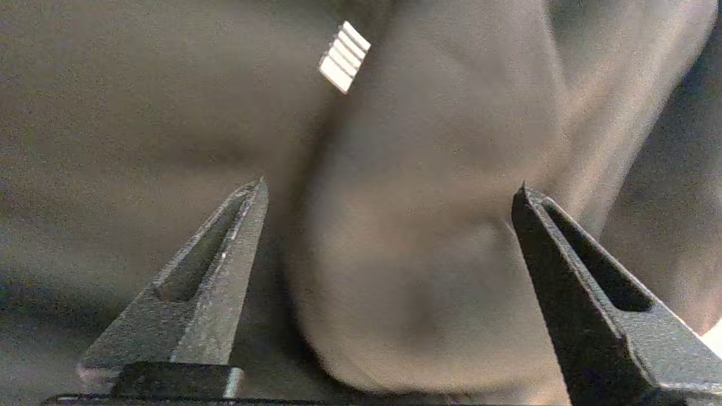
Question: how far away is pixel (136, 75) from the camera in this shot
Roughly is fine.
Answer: approx. 0.12 m

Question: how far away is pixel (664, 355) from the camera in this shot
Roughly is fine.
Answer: approx. 0.07 m

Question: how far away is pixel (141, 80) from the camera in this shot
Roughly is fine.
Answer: approx. 0.12 m

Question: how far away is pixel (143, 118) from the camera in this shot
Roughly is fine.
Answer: approx. 0.12 m

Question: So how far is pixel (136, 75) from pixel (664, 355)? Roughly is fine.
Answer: approx. 0.15 m

